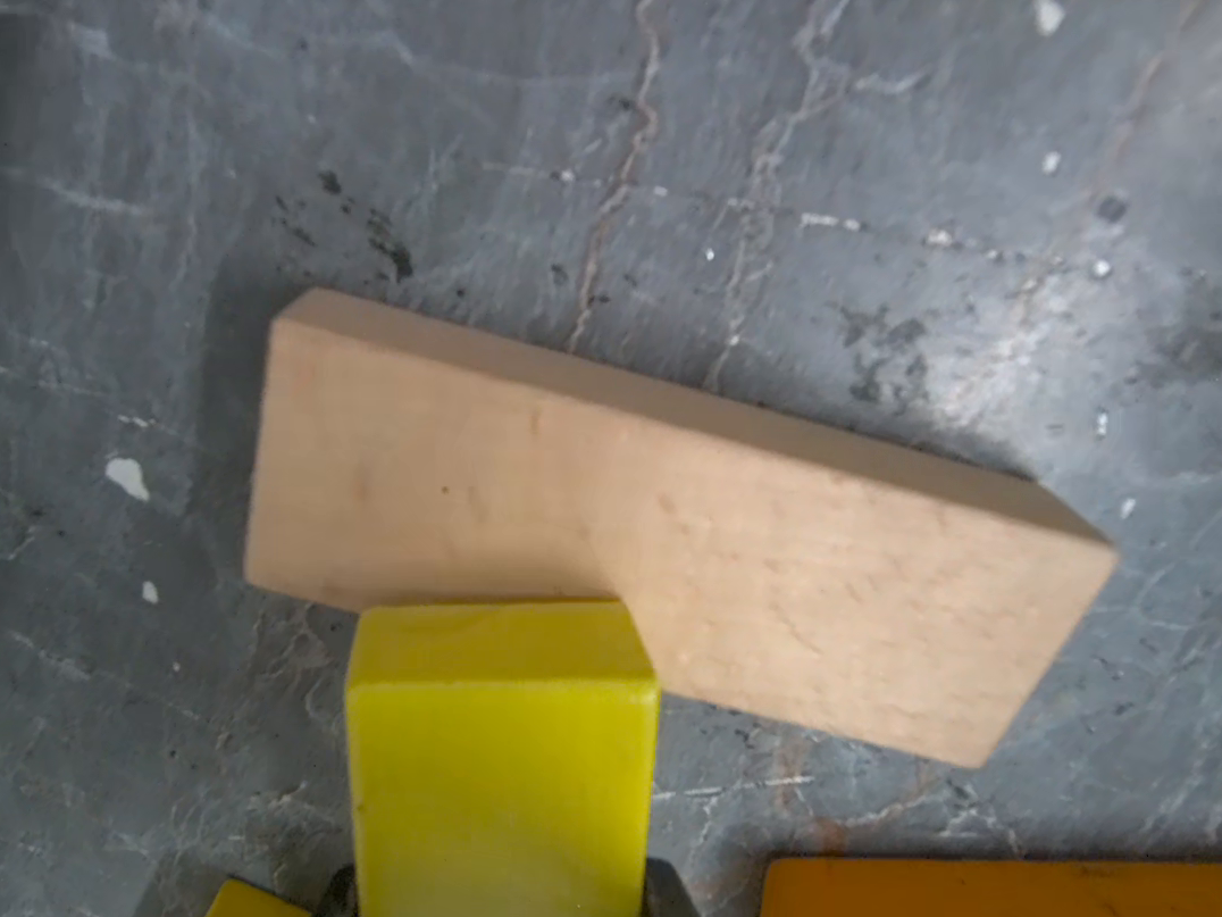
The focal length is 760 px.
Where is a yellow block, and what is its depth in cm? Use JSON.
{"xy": [503, 705], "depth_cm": 6.9}
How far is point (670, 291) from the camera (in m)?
0.083
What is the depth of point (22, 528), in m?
0.099
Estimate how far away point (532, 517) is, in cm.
7.8
